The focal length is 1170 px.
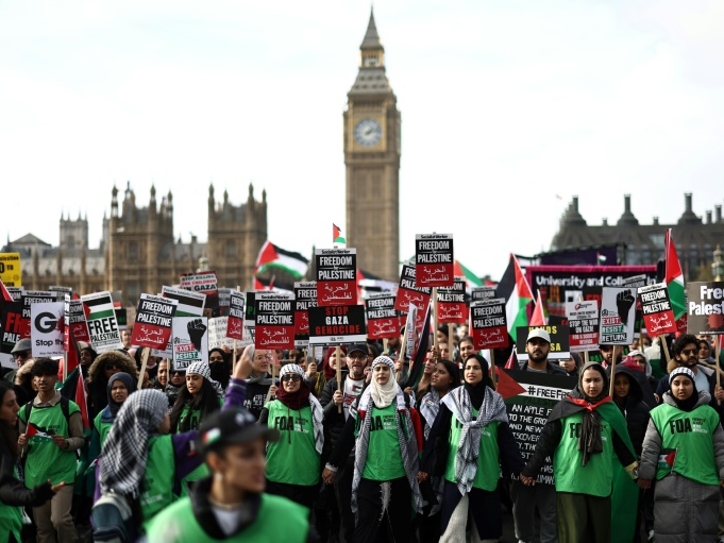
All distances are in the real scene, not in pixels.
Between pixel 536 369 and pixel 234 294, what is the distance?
562cm

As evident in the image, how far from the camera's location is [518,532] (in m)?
8.41

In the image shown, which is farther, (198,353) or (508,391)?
(198,353)

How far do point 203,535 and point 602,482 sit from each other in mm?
4208

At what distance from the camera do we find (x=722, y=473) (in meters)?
7.32

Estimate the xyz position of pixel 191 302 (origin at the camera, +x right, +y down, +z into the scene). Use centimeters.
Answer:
(-163, 30, 1125)

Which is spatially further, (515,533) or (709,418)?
(515,533)

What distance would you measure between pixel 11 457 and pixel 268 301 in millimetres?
5646

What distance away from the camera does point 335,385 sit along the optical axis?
905cm

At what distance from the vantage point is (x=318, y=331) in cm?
1028

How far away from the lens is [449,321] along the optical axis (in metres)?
12.3

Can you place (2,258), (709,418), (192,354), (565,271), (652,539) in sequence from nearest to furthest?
(709,418), (652,539), (192,354), (2,258), (565,271)

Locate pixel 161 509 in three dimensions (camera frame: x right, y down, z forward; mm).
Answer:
(-845, 1001, 4924)

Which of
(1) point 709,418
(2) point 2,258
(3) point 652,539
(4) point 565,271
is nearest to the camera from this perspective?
(1) point 709,418

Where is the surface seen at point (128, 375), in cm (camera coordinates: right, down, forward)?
(-151, 67, 758)

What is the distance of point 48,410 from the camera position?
7.45m

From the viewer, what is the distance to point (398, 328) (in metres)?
13.6

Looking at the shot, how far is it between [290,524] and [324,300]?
6988mm

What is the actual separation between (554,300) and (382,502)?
1167 centimetres

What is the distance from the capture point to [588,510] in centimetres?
724

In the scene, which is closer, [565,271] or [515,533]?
[515,533]

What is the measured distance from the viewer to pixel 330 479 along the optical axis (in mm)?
7792

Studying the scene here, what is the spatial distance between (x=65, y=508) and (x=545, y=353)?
3.70m
